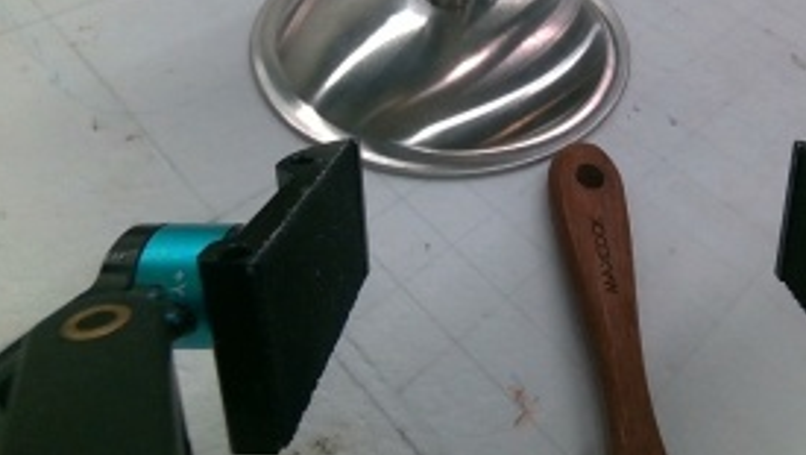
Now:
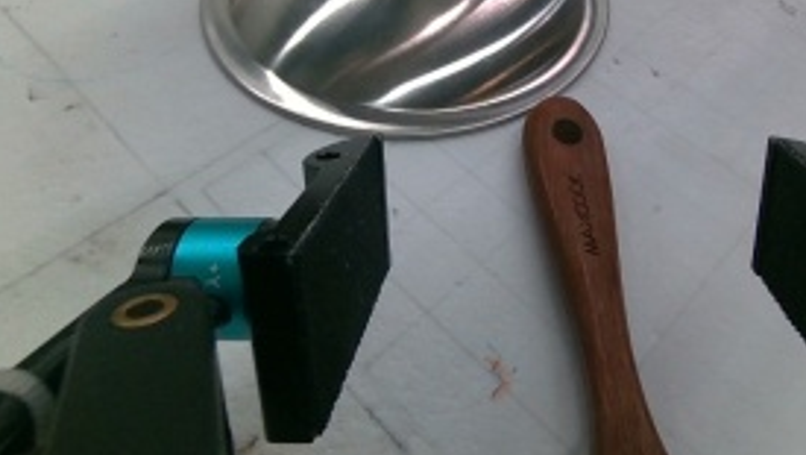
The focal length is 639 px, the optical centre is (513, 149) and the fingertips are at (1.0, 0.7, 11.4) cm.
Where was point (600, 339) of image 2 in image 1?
[618, 373]
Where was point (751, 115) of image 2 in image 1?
[763, 165]
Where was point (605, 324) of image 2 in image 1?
[622, 359]
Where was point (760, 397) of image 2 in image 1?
[768, 435]
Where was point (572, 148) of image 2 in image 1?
[595, 192]
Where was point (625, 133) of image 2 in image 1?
[644, 179]
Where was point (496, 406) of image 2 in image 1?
[519, 433]
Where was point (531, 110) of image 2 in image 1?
[556, 153]
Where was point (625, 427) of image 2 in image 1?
out of view
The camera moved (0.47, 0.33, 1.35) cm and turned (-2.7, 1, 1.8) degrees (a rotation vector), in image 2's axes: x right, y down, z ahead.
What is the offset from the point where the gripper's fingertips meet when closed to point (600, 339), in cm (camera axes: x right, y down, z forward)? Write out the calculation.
In image 1: (618, 373)
Lens distortion: small
Corrected for the turn = (618, 373) rotated by (2.7, -1, -1.8) degrees = (611, 336)
Shift in x = 611 − 600 = 11 px
Pixels from centre = 611 − 513 = 98 px
Depth = (focal length × move right − pixels from centre × move ahead) / shift = (639 × 0.47 − 98 × 1.35) / 11 = (300.33 − 132.3) / 11 = 168.03 / 11 = 15.3 cm
Right of the camera = (x − centre x) × depth / focal length = (600 − 513) × 15.3 / 639 = 2.1 cm
Down from the camera = (y − centre y) × depth / focal length = (339 − 149) × 15.3 / 639 = 4.5 cm
From the fingertips = (right, down, depth) − fingertips = (2.1, 4.5, 15.3) − (1.0, 0.7, 11.4) = (1.1, 3.8, 3.9) cm
Is that point where the fingertips would close? no
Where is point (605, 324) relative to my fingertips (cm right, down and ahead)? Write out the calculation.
In image 1: (622, 359)
Lens distortion: small
Corrected for the turn = (622, 359) rotated by (2.7, -1, -1.8) degrees = (615, 322)
Shift in x = 615 − 605 = 10 px
Pixels from centre = 615 − 513 = 102 px
Depth = (focal length × move right − pixels from centre × move ahead) / shift = (639 × 0.47 − 102 × 1.35) / 10 = (300.33 − 137.7) / 10 = 162.63 / 10 = 16.3 cm
Right of the camera = (x − centre x) × depth / focal length = (605 − 513) × 16.3 / 639 = 2.3 cm
Down from the camera = (y − centre y) × depth / focal length = (324 − 149) × 16.3 / 639 = 4.5 cm
From the fingertips = (right, down, depth) − fingertips = (2.3, 4.5, 16.3) − (1.0, 0.7, 11.4) = (1.3, 3.8, 4.9) cm
Is that point where the fingertips would close? no
